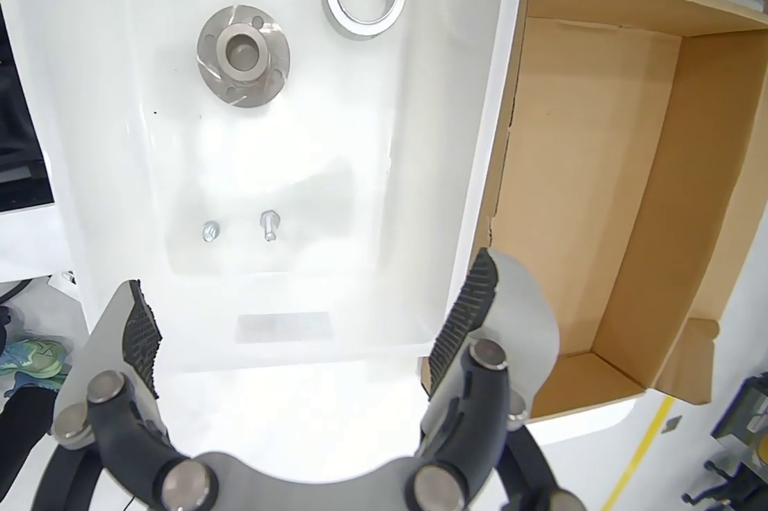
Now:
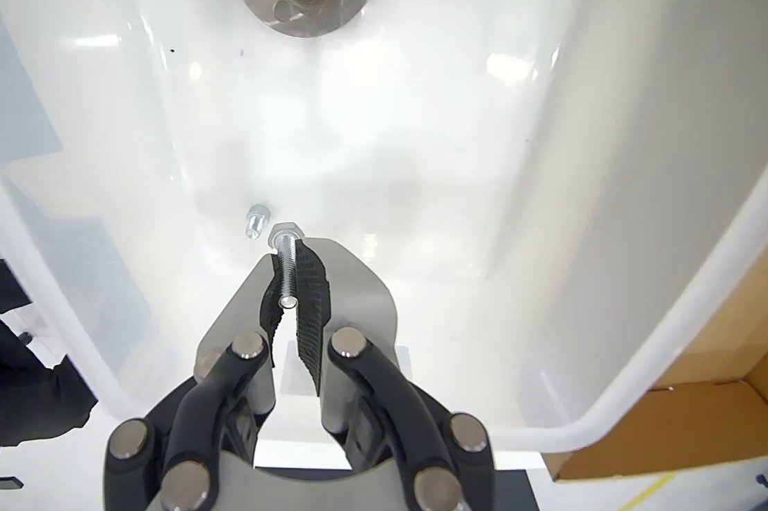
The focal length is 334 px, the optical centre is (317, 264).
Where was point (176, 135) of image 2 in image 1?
[151, 168]
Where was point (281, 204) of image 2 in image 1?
[230, 218]
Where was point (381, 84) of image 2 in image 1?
[293, 137]
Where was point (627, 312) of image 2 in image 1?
[444, 250]
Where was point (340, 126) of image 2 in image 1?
[268, 163]
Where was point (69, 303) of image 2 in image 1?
[86, 254]
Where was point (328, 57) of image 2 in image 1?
[259, 120]
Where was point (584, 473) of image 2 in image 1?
hidden
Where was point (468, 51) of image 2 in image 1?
[344, 118]
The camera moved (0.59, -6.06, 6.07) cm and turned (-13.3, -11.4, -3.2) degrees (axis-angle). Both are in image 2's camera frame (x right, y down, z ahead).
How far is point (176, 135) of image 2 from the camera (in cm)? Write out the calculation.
In image 1: (151, 168)
Lens distortion: small
Corrected for the turn = (151, 168) rotated by (13.3, 11.4, 3.2) degrees = (223, 80)
Disparity in y = 80 - 135 = -55 px
Pixels from centre = 80 - 264 = -184 px
Depth = (focal length · move down - pixels from centre · move ahead) / disparity = (334 · (-6.06) - (-184) · 6.07) / (-55) = (-2024.04 - (-1116.88)) / (-55) = -907.16 / (-55) = 16.5 cm
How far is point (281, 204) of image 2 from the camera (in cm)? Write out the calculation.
In image 1: (230, 218)
Lens distortion: small
Corrected for the turn = (230, 218) rotated by (13.3, 11.4, 3.2) degrees = (300, 134)
Disparity in y = 134 - 204 = -70 px
Pixels from centre = 134 - 264 = -130 px
Depth = (focal length · move down - pixels from centre · move ahead) / disparity = (334 · (-6.06) - (-130) · 6.07) / (-70) = (-2024.04 - (-789.1)) / (-70) = -1234.94 / (-70) = 17.6 cm
